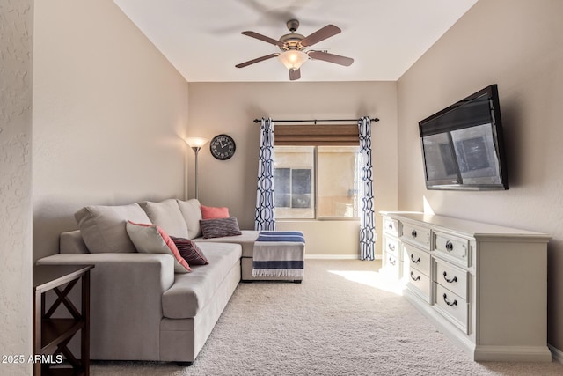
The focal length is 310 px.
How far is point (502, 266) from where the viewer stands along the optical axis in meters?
2.05

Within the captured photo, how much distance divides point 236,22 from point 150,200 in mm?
2197

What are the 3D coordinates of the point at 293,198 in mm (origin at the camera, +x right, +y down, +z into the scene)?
(196, 175, 5188)

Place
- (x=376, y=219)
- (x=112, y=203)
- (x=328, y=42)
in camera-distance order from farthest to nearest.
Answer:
(x=376, y=219)
(x=328, y=42)
(x=112, y=203)

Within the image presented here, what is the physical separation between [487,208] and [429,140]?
38.4 inches

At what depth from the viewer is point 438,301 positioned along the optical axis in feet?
8.45

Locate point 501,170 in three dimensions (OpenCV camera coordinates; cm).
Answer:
(164, -13, 234)

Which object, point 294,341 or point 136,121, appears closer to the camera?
point 294,341

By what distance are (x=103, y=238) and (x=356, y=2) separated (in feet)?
9.55

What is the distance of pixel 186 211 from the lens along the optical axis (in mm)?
3963

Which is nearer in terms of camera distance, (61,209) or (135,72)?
(61,209)

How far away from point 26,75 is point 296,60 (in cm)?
248

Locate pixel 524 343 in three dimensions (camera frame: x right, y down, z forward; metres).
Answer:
(1.59, 1.02, 2.05)

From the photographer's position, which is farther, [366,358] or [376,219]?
[376,219]

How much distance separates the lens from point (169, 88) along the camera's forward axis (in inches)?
168

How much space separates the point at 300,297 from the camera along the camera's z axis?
319cm

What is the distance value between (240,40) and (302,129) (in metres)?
1.76

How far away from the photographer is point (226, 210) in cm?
460

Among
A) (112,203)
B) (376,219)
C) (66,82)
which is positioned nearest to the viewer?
(66,82)

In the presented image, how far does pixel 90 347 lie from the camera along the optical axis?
6.33ft

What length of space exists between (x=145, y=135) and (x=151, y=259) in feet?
6.65

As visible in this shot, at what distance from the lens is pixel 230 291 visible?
121 inches

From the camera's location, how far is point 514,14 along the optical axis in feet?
8.00
